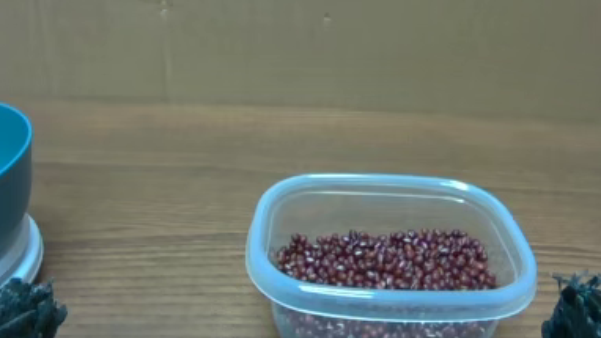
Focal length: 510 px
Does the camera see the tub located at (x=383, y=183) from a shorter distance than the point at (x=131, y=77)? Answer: yes
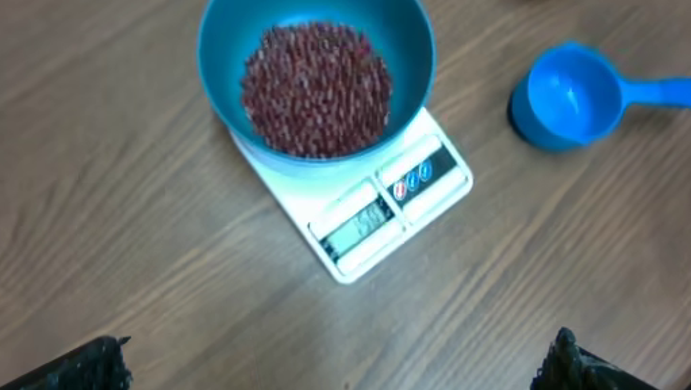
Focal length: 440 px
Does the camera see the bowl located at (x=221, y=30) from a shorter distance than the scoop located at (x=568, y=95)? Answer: yes
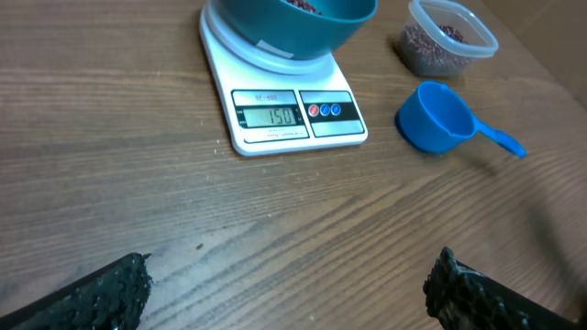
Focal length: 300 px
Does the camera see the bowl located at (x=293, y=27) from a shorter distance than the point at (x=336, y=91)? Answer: yes
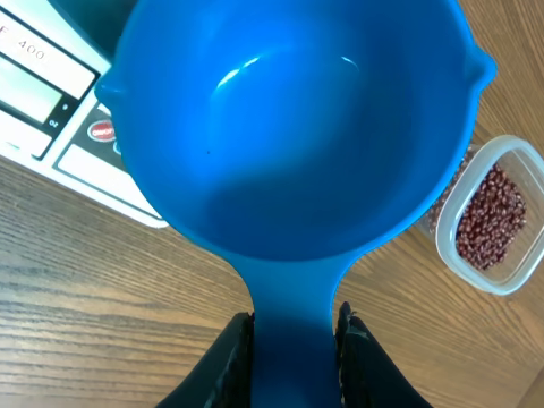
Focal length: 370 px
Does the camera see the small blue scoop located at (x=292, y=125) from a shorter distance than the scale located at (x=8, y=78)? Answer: yes
